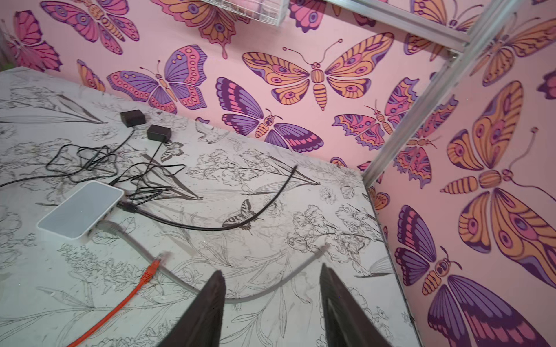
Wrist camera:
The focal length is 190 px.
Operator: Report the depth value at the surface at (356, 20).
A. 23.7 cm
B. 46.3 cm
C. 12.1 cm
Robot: B.
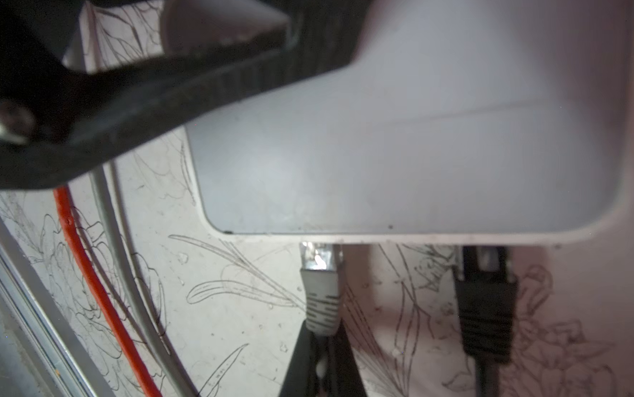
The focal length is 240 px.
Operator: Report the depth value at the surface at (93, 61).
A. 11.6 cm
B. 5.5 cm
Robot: A.
